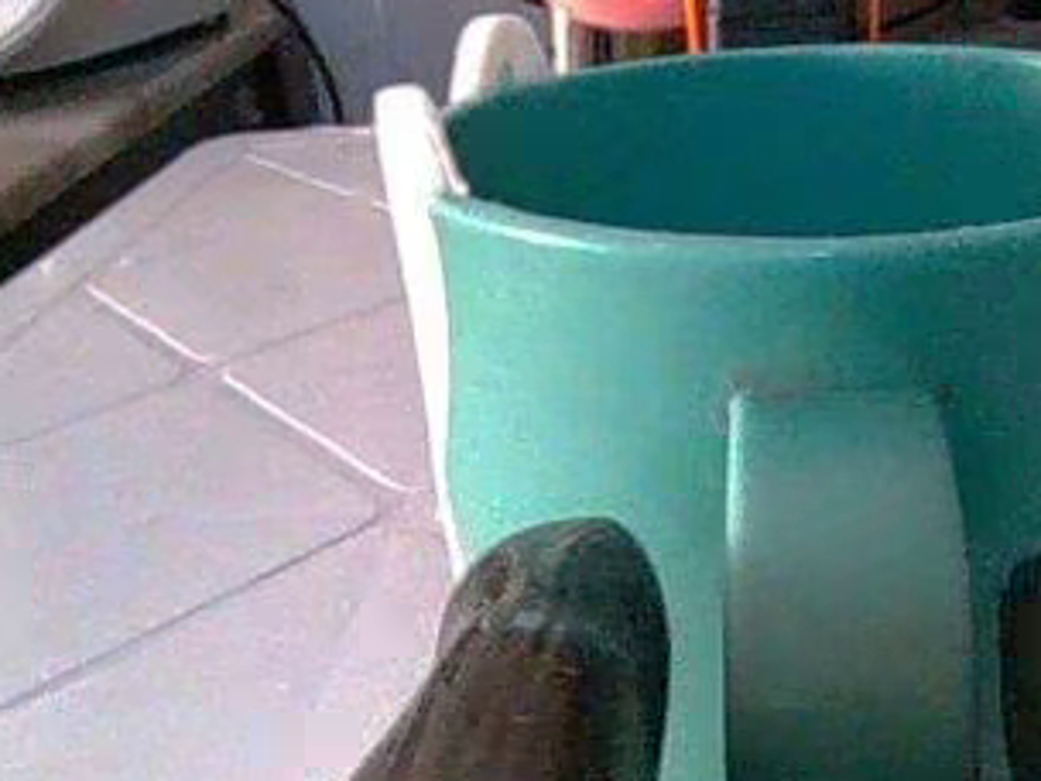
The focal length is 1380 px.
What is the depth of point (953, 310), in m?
0.105
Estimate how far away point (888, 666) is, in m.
0.085
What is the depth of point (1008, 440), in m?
0.113
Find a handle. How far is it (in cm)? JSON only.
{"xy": [850, 710], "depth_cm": 8.5}
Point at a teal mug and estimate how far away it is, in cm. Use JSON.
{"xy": [874, 323], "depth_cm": 10.5}
